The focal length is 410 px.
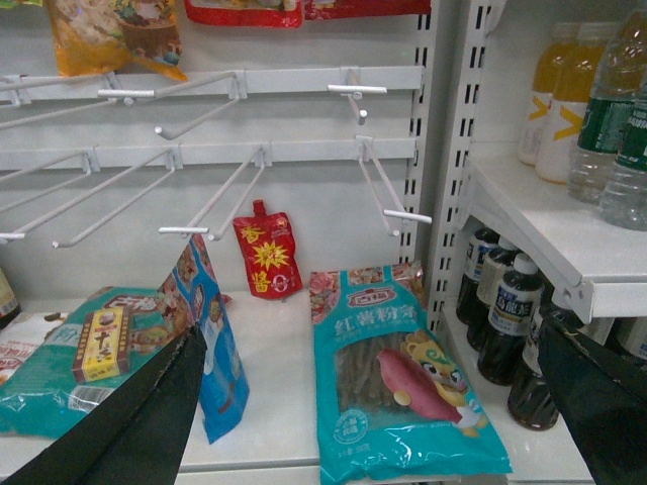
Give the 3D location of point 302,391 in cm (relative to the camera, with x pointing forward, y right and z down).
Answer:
(54.1, -3.8, 18.4)

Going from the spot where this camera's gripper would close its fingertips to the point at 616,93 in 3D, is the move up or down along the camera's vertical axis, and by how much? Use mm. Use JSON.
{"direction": "up", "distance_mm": 189}

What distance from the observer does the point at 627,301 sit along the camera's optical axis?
13.25 inches

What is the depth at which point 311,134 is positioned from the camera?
61.0 centimetres

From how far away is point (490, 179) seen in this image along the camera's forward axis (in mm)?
549

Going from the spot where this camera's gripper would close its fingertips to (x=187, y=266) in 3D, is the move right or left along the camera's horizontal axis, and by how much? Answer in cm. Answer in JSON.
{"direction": "left", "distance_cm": 16.3}

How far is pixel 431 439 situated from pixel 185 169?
50.7cm

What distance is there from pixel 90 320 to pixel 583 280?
1.975 ft

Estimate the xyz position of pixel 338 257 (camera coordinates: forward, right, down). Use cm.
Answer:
(72.9, 1.2, 0.7)

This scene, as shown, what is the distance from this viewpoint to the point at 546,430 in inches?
21.48

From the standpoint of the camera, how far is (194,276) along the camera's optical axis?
1.457 ft

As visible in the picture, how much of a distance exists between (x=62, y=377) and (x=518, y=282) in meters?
0.589

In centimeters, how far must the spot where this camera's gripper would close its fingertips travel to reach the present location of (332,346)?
49.9

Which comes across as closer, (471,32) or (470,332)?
(471,32)

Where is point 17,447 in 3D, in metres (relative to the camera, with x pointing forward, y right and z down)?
(0.486, -0.374, 0.232)

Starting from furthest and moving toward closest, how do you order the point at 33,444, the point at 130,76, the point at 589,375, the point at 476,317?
the point at 476,317
the point at 130,76
the point at 33,444
the point at 589,375

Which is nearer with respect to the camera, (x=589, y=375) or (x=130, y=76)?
(x=589, y=375)

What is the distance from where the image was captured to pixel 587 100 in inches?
18.52

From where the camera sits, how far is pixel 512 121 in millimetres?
621

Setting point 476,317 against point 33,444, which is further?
point 476,317

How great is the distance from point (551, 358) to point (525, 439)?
1.749 ft

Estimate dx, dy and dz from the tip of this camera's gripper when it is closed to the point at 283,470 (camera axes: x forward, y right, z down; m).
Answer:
(0.351, -0.062, 0.219)

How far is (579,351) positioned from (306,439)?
1.470 ft

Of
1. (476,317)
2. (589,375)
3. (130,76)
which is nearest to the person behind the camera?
(589,375)

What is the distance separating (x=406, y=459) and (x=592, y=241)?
289 millimetres

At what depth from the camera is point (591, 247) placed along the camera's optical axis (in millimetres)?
382

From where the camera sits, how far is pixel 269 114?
0.591 m
